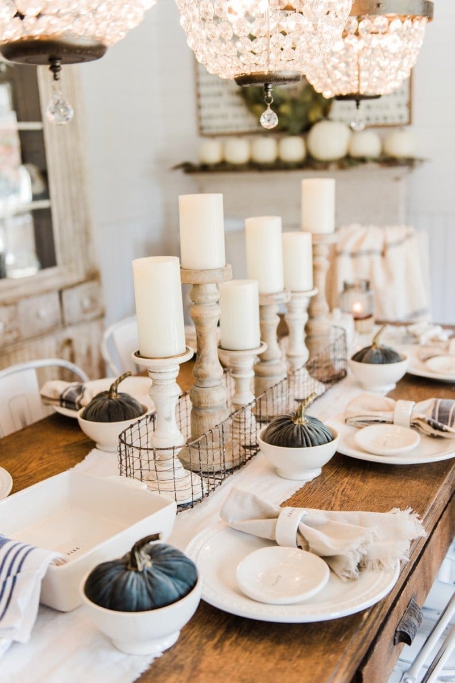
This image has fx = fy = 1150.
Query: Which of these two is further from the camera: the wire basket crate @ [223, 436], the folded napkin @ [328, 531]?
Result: the wire basket crate
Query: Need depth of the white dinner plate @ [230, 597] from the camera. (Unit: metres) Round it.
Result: 1.5 m
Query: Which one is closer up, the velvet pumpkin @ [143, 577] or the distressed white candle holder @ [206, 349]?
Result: the velvet pumpkin
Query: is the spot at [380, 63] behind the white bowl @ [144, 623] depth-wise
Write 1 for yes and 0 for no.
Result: 1
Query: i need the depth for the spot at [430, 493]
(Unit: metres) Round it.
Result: 1.8 m
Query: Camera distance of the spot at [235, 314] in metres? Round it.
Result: 2.0 m
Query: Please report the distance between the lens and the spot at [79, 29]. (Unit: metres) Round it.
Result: 1.6 m
